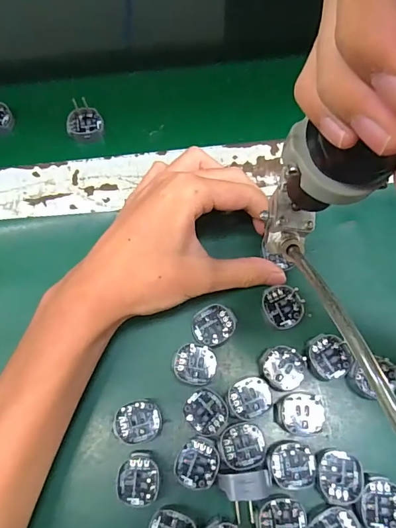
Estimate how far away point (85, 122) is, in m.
0.326
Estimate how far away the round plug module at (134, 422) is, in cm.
25.1
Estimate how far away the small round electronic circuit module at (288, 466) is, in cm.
23.7
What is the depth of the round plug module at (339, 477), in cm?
23.8
